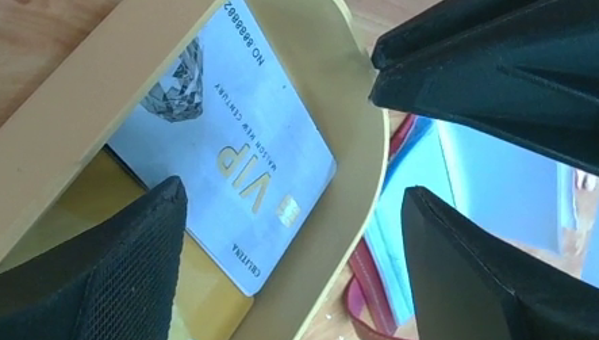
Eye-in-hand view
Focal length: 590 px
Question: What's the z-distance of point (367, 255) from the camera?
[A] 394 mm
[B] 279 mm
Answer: B

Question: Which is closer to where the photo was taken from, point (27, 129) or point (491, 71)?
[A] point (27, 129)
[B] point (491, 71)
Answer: A

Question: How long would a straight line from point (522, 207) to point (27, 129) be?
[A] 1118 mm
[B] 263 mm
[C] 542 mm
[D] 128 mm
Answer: B

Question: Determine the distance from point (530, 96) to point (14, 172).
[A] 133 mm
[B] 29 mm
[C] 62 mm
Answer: A

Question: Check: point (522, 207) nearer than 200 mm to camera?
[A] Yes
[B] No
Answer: B

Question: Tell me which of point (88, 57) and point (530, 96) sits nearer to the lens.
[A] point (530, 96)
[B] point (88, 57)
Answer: B

